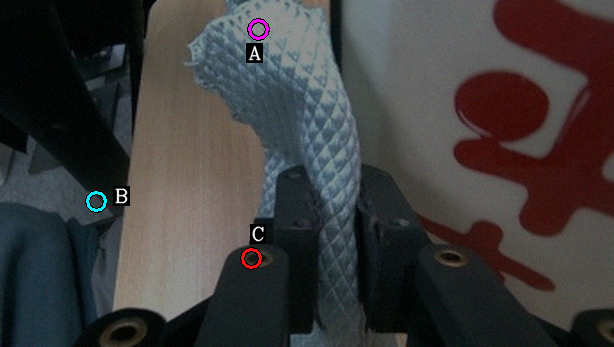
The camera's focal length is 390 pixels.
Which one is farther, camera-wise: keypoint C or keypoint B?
Keypoint B is the more distant one.
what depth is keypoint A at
I'd say 9 centimetres.
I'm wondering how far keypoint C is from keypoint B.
They're about 118 centimetres apart.
